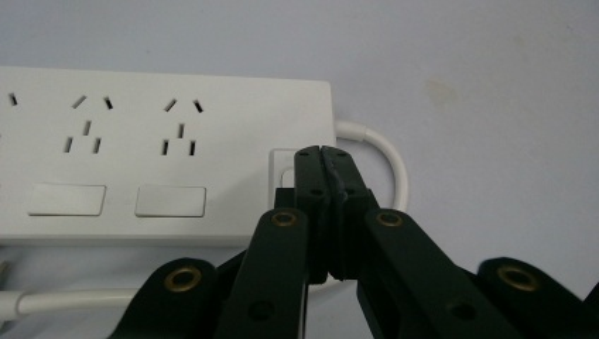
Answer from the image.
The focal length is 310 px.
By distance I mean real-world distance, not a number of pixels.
I'd like to know the distance between the spot at pixel (23, 177) and the spot at pixel (497, 157). Roughly is fine. About 25 centimetres apart.
How far away from the viewer does the spot at pixel (23, 177) sit? Roughly is fine. The spot at pixel (23, 177) sits about 14 centimetres away.
In this photo, does the spot at pixel (417, 204) lie less than 40 centimetres from the point the shot was taken from? (yes/no) yes
How far does the camera sit from the spot at pixel (187, 149)? Roughly is fine. I'd say 15 centimetres.
Give me the range from the camera to the spot at pixel (497, 157). Roughly is fine. Depth: 19 centimetres.
Report the depth value at the spot at pixel (274, 264). Roughly is fine. The spot at pixel (274, 264) sits about 6 centimetres away.
